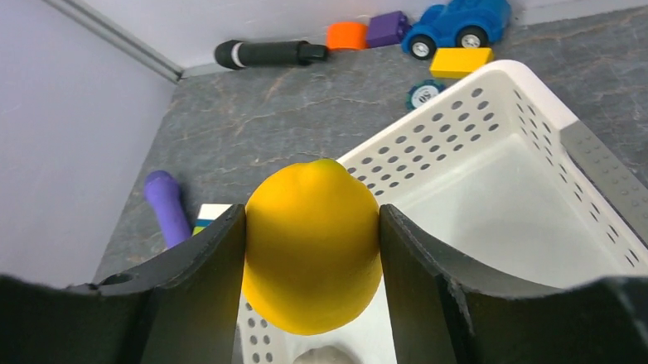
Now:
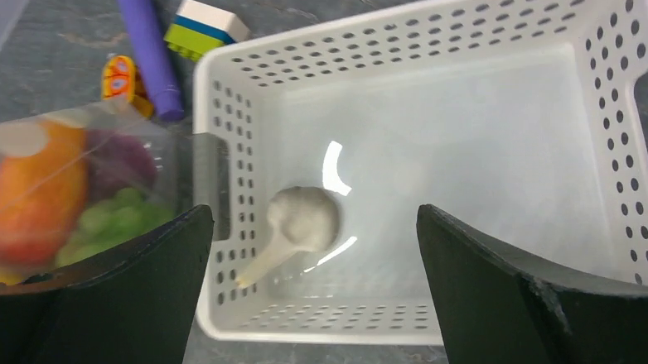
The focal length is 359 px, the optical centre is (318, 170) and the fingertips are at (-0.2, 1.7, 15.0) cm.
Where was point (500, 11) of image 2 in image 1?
[438, 124]
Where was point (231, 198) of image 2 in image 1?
out of view
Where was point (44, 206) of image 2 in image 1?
out of view
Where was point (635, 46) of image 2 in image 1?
[542, 125]
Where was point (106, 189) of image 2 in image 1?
out of view
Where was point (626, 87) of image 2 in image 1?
[563, 159]
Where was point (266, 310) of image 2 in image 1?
out of view
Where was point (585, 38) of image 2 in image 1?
[519, 126]
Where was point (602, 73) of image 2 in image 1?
[545, 151]
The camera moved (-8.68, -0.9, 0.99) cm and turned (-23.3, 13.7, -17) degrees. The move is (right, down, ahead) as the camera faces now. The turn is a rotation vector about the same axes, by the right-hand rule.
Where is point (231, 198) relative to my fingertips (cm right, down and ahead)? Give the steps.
Match in image 1: out of view, so can't triangulate
Depth by eye ≈ 28.1 cm
Right of the camera = (x - centre x) * depth / focal length = (231 - 318) * 28.1 / 359 = -6.8 cm
Down from the camera = (y - centre y) * depth / focal length = (198 - 170) * 28.1 / 359 = 2.2 cm
Offset = (right, down, depth) - fingertips = (-6.8, 2.2, 28.1) - (-0.2, 1.7, 15.0) = (-6.6, 0.5, 13.1) cm
If I closed now, would that point be between the fingertips? no
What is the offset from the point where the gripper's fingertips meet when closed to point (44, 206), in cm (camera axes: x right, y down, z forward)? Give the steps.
Match in image 1: out of view, so can't triangulate
Depth by eye ≈ 23.1 cm
Right of the camera ≈ -17.8 cm
Down from the camera ≈ 2.3 cm
Offset = (right, down, depth) - fingertips = (-17.8, 2.3, 23.1) - (-0.2, 1.7, 15.0) = (-17.6, 0.6, 8.1) cm
If I closed now, would that point be between the fingertips? no
